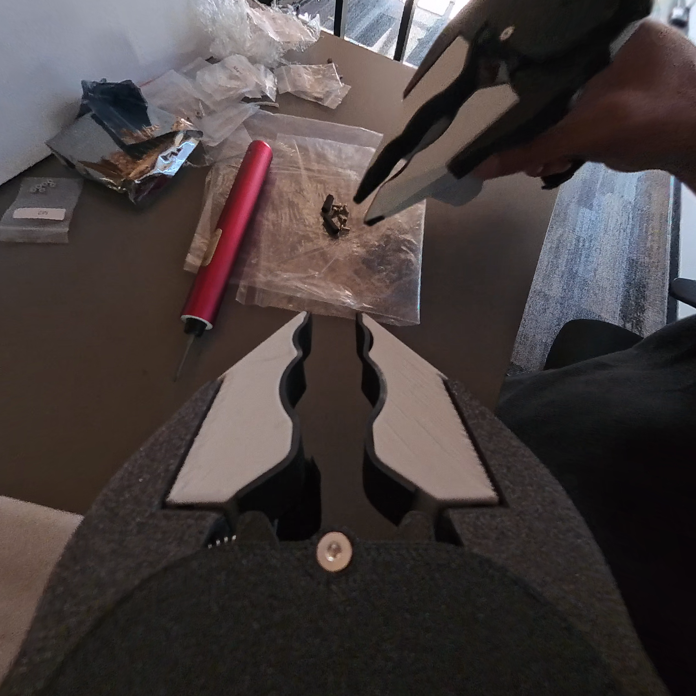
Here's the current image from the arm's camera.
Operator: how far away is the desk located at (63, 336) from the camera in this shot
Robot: ~18.8 cm
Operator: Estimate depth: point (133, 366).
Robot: ~18.7 cm
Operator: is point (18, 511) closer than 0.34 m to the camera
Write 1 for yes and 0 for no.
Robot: 1
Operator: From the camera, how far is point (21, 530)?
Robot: ~14.9 cm
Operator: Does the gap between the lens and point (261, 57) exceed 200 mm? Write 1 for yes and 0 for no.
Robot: 1
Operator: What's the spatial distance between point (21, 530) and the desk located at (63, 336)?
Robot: ~10.4 cm
